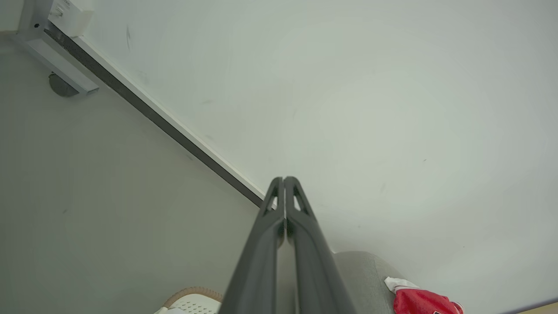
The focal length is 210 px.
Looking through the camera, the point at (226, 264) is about 63.0 centimeters away.
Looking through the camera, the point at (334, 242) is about 96.5 centimeters away.
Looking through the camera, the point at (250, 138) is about 70.7 centimeters away.
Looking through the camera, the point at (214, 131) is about 70.6 centimeters away.
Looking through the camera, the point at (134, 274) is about 44.4 centimeters away.
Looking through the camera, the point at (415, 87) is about 57.3 centimeters away.
